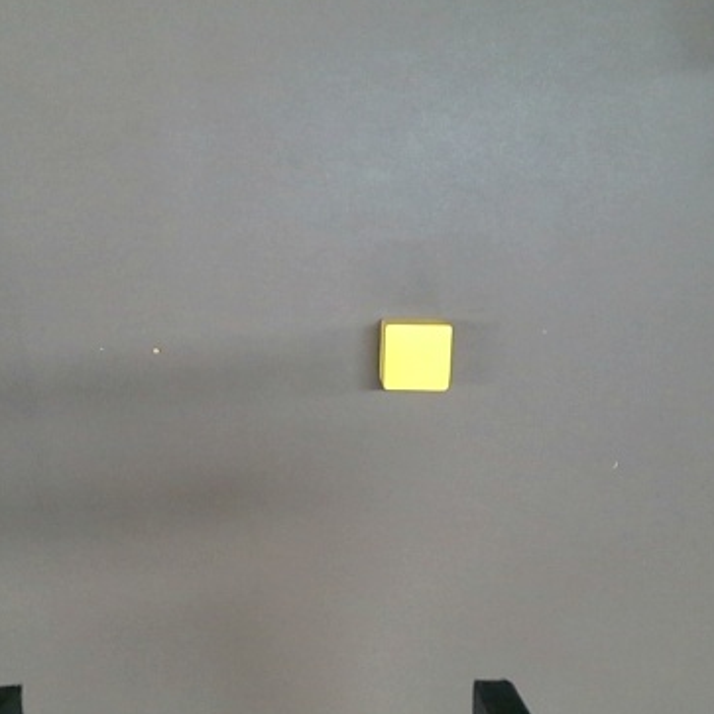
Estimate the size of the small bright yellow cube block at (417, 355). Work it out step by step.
True span ≈ 5.2 cm
Edges: (380, 355), (451, 355)
Apparent span = 451 - 380 = 71 px
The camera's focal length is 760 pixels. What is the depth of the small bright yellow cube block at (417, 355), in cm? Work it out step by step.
Distance = focal length × true span / apparent span = 760 × 5.2 / 71 = 55.7 cm
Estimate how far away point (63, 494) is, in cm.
65.7
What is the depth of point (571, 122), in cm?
56.9
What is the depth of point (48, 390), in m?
0.64
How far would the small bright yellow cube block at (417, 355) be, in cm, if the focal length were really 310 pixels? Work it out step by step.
Distance = focal length × true span / apparent span = 310 × 5.2 / 71 = 22.7 cm
